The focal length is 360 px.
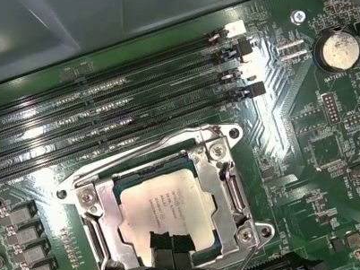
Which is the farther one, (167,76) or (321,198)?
(321,198)

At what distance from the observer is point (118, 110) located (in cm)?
18.0

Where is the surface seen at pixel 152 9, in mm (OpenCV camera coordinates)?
(-11, -52, 143)

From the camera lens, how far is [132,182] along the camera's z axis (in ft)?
0.590

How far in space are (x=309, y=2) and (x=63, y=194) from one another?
0.166 metres

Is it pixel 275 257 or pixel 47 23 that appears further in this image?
pixel 275 257

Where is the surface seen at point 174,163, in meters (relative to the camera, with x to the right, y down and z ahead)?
(-0.003, 0.014, 0.182)

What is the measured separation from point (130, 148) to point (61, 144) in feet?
0.118

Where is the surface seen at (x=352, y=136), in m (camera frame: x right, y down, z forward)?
(0.094, 0.001, 0.202)

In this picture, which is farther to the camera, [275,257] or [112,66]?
[275,257]

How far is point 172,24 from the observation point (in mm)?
180

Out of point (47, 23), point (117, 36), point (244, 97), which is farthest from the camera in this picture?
point (244, 97)

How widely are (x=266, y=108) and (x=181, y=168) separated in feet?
0.184

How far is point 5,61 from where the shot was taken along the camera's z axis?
0.156 meters

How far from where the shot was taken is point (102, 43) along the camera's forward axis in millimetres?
171

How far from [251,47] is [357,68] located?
2.36 inches

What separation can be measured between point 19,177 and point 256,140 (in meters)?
0.126

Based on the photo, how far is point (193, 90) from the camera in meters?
0.184

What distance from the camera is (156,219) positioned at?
18.2 centimetres

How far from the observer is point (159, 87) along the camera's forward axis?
182mm

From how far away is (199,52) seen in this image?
0.597 feet

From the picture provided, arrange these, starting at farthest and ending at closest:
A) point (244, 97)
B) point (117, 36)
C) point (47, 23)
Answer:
point (244, 97) → point (117, 36) → point (47, 23)

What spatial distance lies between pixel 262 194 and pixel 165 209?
0.179 ft
